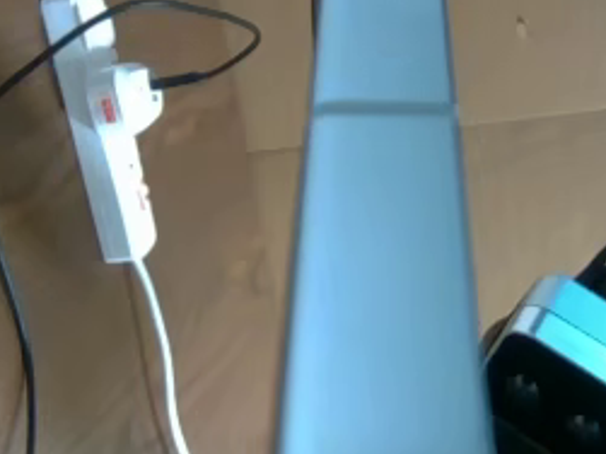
Pixel (x=54, y=293): less than 400 millimeters from camera? Return a boolean.
Answer: False
Next: depth of pixel (x=129, y=247) minus depth of pixel (x=1, y=109). Use millimetres.
Answer: Approximately 104 millimeters.
Which lies at the greater depth: pixel (x=225, y=387) or pixel (x=341, y=131)?
Answer: Pixel (x=225, y=387).
please estimate depth for pixel (x=56, y=61)
Use millimetres.
Answer: Approximately 584 millimeters.
I want to know how far pixel (x=517, y=344) is from the camera. Use millimetres.
Answer: Approximately 188 millimeters.
What is the distance between pixel (x=1, y=109) and pixel (x=517, y=344), measured point to point (millimetres)?
Answer: Approximately 425 millimeters.
